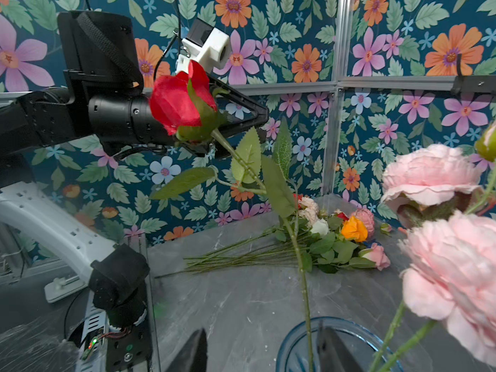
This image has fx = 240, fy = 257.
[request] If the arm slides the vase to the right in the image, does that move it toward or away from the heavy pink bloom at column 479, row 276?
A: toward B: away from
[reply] A
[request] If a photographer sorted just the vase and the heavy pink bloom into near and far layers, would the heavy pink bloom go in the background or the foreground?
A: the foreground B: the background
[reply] A
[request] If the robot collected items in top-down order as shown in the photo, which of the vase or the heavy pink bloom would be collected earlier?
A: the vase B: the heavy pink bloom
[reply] B
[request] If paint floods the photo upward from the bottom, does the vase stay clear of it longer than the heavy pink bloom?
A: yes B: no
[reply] B
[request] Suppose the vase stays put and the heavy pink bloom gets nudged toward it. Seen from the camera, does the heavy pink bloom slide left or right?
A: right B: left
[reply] B
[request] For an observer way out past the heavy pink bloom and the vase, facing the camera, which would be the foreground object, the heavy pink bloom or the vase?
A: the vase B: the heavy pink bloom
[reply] A
